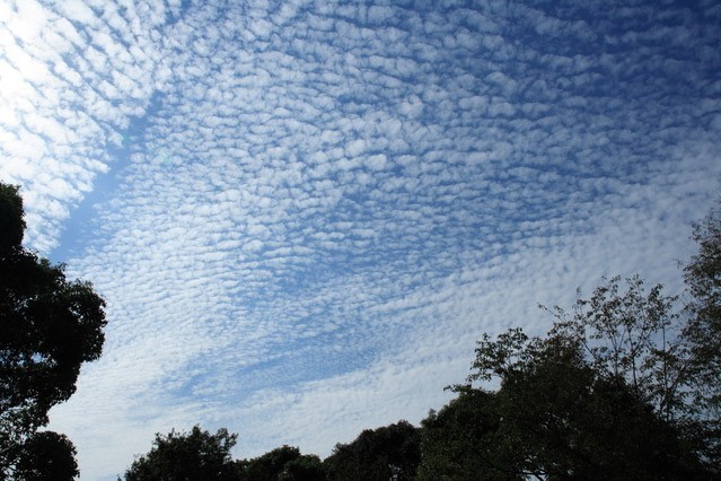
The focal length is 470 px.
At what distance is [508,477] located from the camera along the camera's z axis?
20109 mm

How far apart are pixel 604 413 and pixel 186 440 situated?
30275 mm

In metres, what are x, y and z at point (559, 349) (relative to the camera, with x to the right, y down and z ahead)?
(9.37, 5.14, 22.22)

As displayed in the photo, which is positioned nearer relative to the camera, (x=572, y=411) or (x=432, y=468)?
(x=572, y=411)

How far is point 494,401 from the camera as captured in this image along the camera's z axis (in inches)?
846

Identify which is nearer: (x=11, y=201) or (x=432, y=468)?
(x=11, y=201)

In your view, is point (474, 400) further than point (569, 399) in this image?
Yes

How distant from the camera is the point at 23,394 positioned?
19.0 metres

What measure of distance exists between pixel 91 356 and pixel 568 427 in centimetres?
2106

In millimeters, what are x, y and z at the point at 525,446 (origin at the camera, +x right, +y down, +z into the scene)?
(6914, 8643, 19766)

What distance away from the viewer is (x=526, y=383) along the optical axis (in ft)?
67.2

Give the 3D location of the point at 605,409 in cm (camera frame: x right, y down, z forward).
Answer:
(959, 660, 1844)

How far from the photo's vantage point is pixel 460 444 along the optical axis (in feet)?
71.1

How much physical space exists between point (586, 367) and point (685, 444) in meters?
4.39

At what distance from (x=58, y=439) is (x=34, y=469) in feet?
4.03

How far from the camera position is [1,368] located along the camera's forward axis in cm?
1861

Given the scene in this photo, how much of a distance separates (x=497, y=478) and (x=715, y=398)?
9.46 metres

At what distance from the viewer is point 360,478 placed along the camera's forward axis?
49562 mm

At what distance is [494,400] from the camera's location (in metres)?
21.6

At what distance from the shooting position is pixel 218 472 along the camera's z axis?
119 feet

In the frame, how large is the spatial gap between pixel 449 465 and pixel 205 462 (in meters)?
22.5
